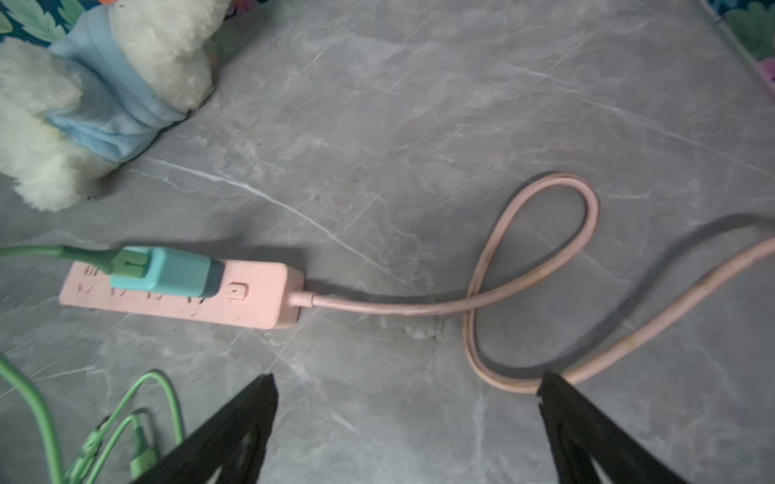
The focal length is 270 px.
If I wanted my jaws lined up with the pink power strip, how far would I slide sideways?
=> 109 mm to the left.
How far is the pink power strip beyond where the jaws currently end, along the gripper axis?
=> 89 mm.
